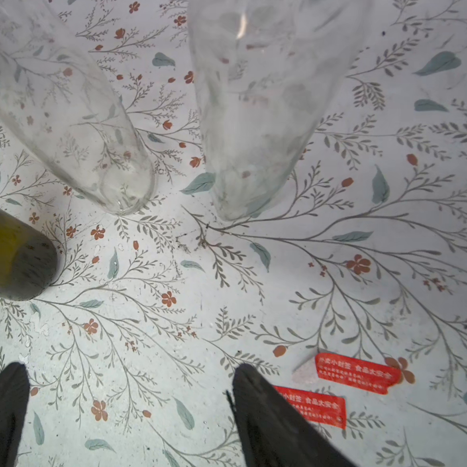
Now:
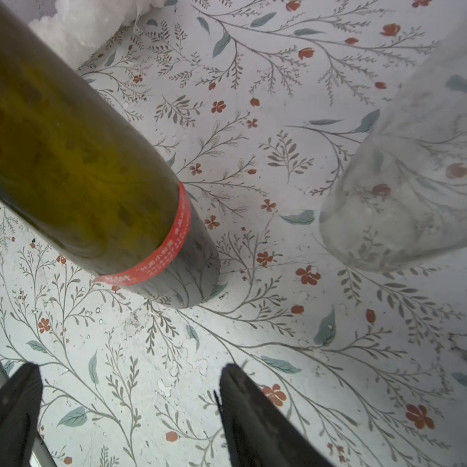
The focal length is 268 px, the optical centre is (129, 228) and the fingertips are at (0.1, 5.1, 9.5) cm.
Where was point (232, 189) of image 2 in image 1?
[42, 187]
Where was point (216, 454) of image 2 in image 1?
[64, 388]
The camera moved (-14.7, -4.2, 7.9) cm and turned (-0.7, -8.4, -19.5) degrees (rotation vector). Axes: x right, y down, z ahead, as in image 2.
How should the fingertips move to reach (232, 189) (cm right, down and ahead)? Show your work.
In image 1: (42, 187)
Lens distortion: small
With the camera's turn undone = (42, 187) rotated by (0.7, 8.4, 19.5) degrees = (101, 166)
Parallax in x = 101 - 232 = -131 px
Pixels from centre = 101 - 129 = -28 px
Depth = (focal length * move right - pixels from centre * move ahead) / parallax = (268 * (-14.7) - (-28) * 7.9) / (-131) = (-3939.6 - (-221.2)) / (-131) = -3718.4 / (-131) = 28.4 cm
Right of the camera ~ 10.9 cm
Down from the camera ~ -3.8 cm
From the fingertips = (right, down, depth) - fingertips = (10.9, -3.8, 28.4) - (0.1, 5.1, 9.5) = (10.8, -8.9, 18.9) cm
Is that point where the fingertips would close? no
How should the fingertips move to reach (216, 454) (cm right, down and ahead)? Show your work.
In image 1: (64, 388)
Lens distortion: small
With the camera's turn undone = (64, 388) rotated by (0.7, 8.4, 19.5) degrees = (58, 355)
Parallax in x = 58 - 216 = -158 px
Pixels from centre = 58 - 129 = -71 px
Depth = (focal length * move right - pixels from centre * move ahead) / parallax = (268 * (-14.7) - (-71) * 7.9) / (-158) = (-3939.6 - (-560.9)) / (-158) = -3378.7 / (-158) = 21.4 cm
Right of the camera ~ 7.0 cm
Down from the camera ~ 16.9 cm
From the fingertips = (right, down, depth) - fingertips = (7.0, 16.9, 21.4) - (0.1, 5.1, 9.5) = (6.9, 11.8, 11.9) cm
Is that point where the fingertips would close? no
